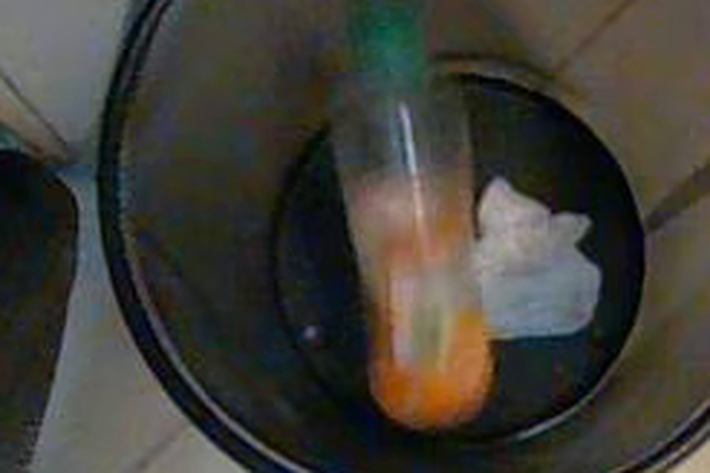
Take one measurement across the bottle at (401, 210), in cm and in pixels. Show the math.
True span ≈ 6.1 cm
Edge pixels: (346, 218), (472, 202)
Span in pixels = sqrt((472 - 346)^2 + (218 - 202)^2) = 127 px
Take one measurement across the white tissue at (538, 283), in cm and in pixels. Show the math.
True span ≈ 6.9 cm
Edge pixels: (533, 200), (542, 335)
Span in pixels = sqrt((542 - 533)^2 + (335 - 200)^2) = 135 px
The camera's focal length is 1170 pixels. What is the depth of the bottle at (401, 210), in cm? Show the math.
Depth = focal length * true span / span in pixels = 1170 * 6.1 / 127 = 56.2 cm
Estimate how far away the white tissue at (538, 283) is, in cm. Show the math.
Depth = focal length * true span / span in pixels = 1170 * 6.9 / 135 = 59.8 cm
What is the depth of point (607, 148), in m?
0.602
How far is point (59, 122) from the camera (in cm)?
64.9
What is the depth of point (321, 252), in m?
0.587
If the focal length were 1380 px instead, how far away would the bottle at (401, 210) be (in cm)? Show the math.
Depth = focal length * true span / span in pixels = 1380 * 6.1 / 127 = 66.3 cm
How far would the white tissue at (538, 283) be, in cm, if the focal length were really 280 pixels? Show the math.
Depth = focal length * true span / span in pixels = 280 * 6.9 / 135 = 14.3 cm
